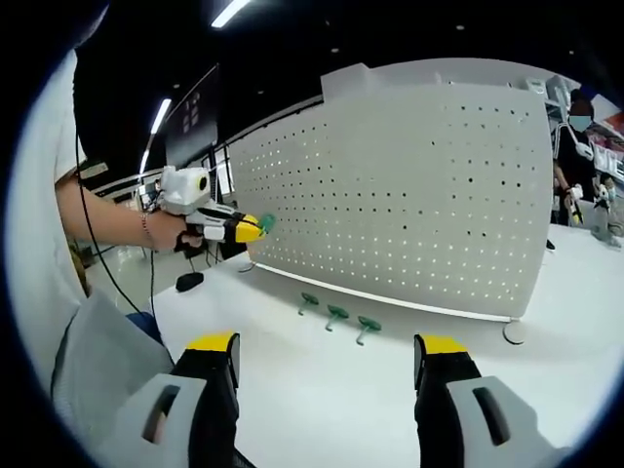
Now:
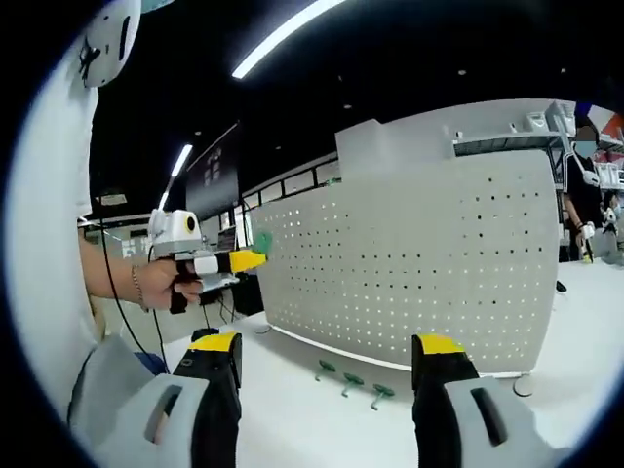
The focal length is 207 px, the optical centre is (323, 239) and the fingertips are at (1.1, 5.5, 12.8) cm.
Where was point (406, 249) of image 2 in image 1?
[391, 187]
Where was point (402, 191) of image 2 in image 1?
[386, 118]
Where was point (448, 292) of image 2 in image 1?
[435, 232]
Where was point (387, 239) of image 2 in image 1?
[372, 177]
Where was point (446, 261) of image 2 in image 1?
[432, 201]
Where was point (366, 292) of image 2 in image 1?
[349, 232]
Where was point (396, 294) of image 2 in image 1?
[380, 234]
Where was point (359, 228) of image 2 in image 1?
[342, 165]
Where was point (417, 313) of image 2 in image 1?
[402, 254]
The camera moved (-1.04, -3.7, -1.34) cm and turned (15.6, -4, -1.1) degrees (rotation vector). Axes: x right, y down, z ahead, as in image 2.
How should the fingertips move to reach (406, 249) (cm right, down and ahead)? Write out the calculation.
In image 1: (391, 187)
Lens distortion: too large to triangulate
Depth ≈ 31.7 cm
Right of the camera ≈ 13.5 cm
Down from the camera ≈ 1.5 cm
From the fingertips = (right, down, depth) − fingertips = (13.5, 1.5, 31.7) − (1.1, 5.5, 12.8) = (12.4, -4.0, 18.9) cm
Between the fingers? no
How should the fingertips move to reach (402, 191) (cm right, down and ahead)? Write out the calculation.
In image 1: (386, 118)
Lens distortion: too large to triangulate
Depth ≈ 30.9 cm
Right of the camera ≈ 12.7 cm
Down from the camera ≈ -7.7 cm
From the fingertips = (right, down, depth) − fingertips = (12.7, -7.7, 30.9) − (1.1, 5.5, 12.8) = (11.6, -13.2, 18.1) cm
Between the fingers? no
